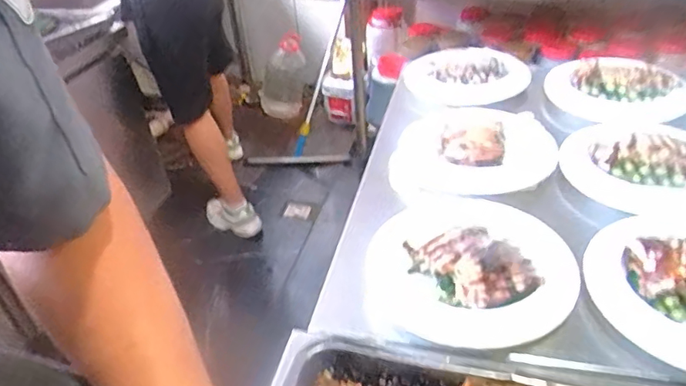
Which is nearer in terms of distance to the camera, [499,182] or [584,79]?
[499,182]

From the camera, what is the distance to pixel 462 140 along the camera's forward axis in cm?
87.2

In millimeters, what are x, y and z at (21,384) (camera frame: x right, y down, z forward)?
(-183, 109, 303)

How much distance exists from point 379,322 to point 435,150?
1.216 ft

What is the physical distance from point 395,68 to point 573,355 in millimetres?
2148

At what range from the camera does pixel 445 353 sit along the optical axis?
1.895ft

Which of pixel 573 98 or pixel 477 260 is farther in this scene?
pixel 573 98

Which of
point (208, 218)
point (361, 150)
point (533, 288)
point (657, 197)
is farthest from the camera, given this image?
point (361, 150)

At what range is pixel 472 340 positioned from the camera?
56.1cm

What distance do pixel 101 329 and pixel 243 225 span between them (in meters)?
1.76

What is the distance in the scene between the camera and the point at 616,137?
0.86 meters

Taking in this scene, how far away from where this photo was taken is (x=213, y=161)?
6.798 ft

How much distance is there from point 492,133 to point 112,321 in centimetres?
69.2

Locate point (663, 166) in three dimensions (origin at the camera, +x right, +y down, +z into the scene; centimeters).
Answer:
(47.6, -3.9, 78.7)

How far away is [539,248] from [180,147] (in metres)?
1.96

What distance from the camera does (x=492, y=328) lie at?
56.4cm

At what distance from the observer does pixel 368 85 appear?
2787mm

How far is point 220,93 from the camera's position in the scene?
8.176 ft

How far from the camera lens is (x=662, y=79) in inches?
40.70

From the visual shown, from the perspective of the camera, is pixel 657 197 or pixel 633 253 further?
pixel 657 197

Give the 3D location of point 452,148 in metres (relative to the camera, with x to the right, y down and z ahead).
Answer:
(0.179, -0.073, 0.872)

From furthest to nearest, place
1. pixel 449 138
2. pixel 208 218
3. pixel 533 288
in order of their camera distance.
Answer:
pixel 208 218 → pixel 449 138 → pixel 533 288

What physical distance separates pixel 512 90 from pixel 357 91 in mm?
1842
